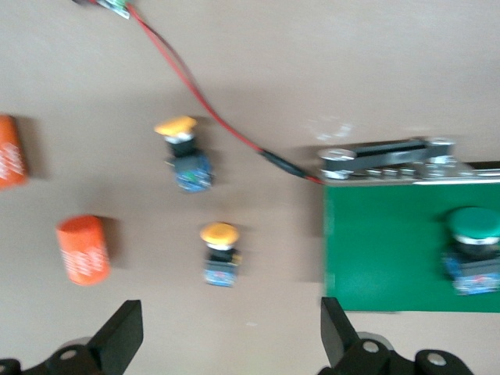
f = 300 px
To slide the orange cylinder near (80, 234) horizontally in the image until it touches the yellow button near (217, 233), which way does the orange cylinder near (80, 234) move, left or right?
Right
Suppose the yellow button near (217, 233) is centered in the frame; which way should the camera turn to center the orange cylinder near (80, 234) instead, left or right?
Left
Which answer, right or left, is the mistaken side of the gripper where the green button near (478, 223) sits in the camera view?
Left
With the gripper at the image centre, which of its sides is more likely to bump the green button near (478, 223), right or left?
Right
